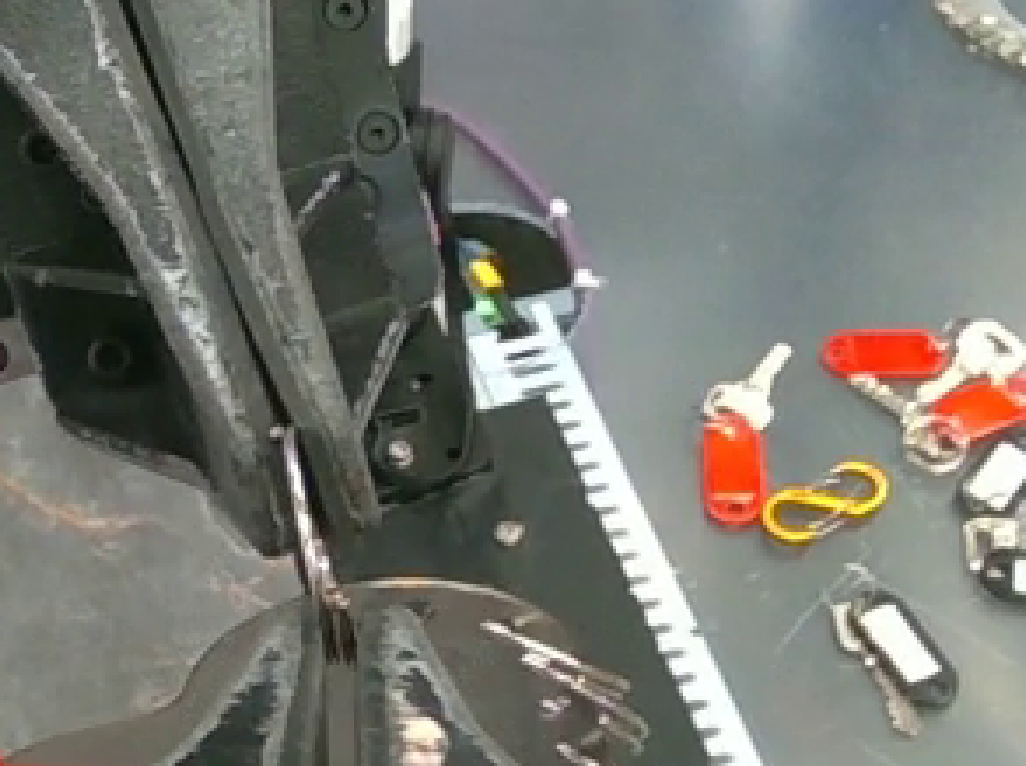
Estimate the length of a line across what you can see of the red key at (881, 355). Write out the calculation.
Real size ≈ 5.1 cm
Opposite edges: (824, 355), (950, 355)
Size in the image = 950 − 824 = 126 px
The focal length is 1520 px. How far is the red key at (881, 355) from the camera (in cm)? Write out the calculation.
Distance from the camera = focal length × real size / size in the image = 1520 × 5.1 / 126 = 61.5 cm
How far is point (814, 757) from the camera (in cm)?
51.0
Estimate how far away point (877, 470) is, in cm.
57.9
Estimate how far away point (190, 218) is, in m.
0.164
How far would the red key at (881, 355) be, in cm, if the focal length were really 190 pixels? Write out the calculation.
Distance from the camera = focal length × real size / size in the image = 190 × 5.1 / 126 = 7.7 cm
